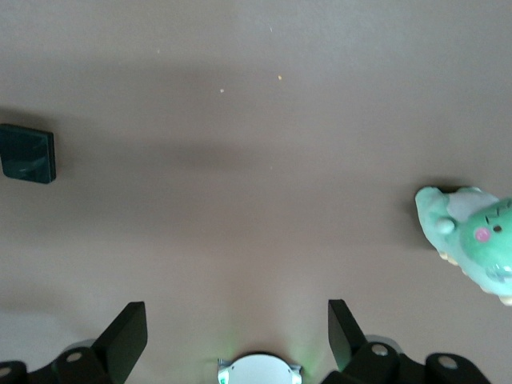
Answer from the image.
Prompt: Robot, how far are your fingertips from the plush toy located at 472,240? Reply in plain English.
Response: From the end effector fingertips to the plush toy located at 472,240 it is 35.5 cm.

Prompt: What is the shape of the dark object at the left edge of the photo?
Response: Roughly square and boxy

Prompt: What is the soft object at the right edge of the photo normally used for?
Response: Playing with or cuddling

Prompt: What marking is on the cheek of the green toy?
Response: There is a round pink spot on its cheek.

